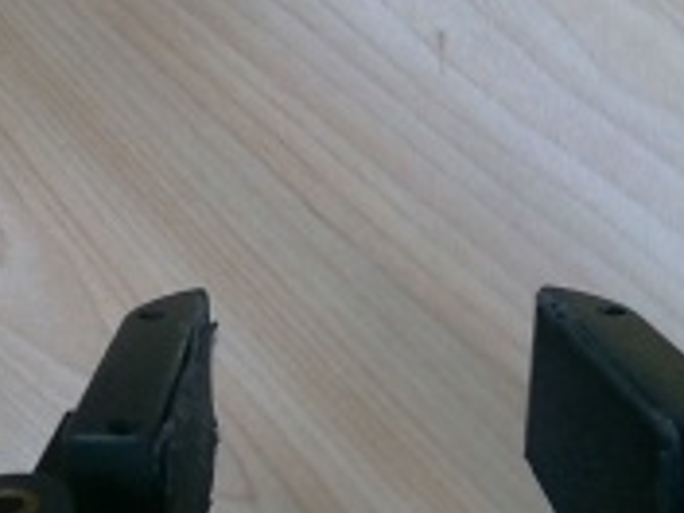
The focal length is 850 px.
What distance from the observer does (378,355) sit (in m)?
0.18

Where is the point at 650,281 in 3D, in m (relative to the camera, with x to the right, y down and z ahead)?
(0.066, 0.006, 0.185)

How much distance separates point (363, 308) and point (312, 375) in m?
0.02

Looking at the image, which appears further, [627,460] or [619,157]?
[619,157]

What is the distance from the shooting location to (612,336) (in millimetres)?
89

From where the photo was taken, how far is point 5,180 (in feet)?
0.60

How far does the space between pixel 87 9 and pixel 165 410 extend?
139 millimetres

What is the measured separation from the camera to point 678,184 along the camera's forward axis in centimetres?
18.8

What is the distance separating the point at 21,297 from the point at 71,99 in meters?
0.04

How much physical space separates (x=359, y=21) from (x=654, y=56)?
66 mm

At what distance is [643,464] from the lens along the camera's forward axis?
7.5 cm

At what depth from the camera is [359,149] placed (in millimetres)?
187

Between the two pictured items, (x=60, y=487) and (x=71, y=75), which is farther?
(x=71, y=75)

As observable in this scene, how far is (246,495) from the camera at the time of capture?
177mm

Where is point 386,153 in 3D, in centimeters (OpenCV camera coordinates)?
(1.0, -2.2, 18.7)

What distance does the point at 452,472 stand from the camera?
0.18m

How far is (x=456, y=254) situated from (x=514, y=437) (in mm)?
41

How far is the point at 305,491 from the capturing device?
0.18 metres

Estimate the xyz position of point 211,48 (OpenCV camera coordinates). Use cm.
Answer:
(-2.9, -4.6, 18.9)

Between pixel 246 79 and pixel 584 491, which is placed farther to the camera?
pixel 246 79

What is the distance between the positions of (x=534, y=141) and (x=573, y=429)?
108 mm
